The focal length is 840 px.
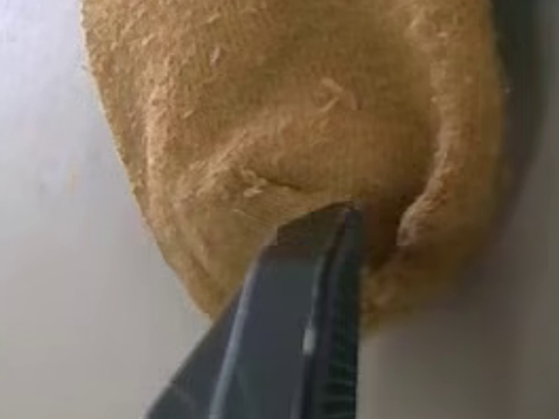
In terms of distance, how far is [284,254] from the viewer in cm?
8.1

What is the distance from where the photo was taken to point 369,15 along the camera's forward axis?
0.313ft

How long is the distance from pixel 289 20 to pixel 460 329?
0.045 meters

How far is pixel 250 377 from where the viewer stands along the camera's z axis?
6.8 cm

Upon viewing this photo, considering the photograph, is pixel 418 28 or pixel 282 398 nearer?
pixel 282 398

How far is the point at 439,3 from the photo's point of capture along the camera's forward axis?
8.7 cm

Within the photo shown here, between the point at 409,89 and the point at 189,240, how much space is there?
0.115ft

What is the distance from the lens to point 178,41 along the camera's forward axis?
4.38 inches

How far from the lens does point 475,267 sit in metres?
0.110

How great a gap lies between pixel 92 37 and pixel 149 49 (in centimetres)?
1.5

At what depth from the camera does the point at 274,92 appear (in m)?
0.106

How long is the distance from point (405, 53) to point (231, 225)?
0.031 meters

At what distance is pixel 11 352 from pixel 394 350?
6.6cm

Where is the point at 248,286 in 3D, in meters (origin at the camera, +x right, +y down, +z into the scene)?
(-0.002, 0.007, 0.077)

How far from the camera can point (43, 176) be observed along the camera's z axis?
6.01 inches

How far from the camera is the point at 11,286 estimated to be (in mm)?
149

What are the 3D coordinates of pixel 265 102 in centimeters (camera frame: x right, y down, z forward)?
(-0.2, -1.4, 10.7)

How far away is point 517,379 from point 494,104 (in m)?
0.035

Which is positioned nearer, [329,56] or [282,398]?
[282,398]

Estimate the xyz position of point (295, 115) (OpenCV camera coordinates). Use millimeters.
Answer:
(2, -12, 104)
